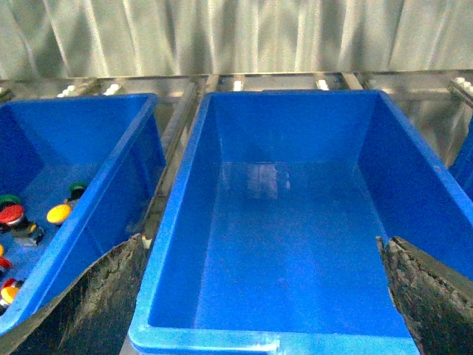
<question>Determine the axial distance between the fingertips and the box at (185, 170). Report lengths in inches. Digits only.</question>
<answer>11.8</answer>
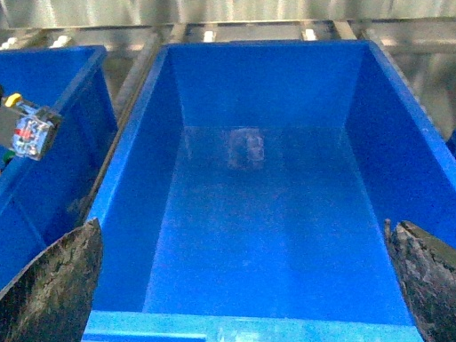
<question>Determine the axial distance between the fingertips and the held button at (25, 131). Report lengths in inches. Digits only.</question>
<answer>5.4</answer>
